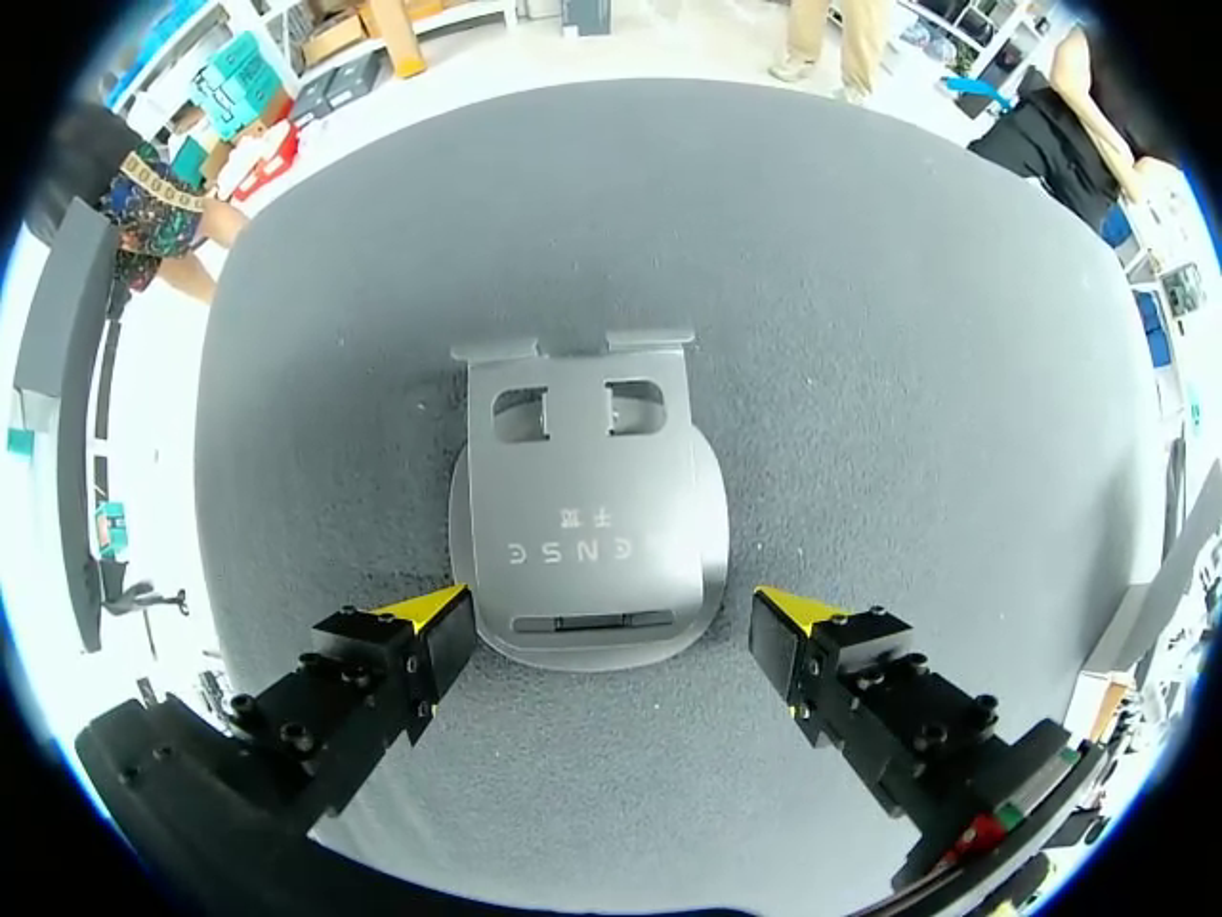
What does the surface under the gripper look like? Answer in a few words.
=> Dark grey, slightly textured tabletop
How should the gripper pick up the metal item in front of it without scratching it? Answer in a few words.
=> Grip opposite edges gently
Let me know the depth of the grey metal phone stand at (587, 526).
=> roughly 10 centimeters
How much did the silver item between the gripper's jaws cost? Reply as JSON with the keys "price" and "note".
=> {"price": null, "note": "The photo doesn't show what it cost."}
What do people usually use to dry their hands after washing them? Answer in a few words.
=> A towel
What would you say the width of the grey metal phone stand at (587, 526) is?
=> roughly 8 centimeters
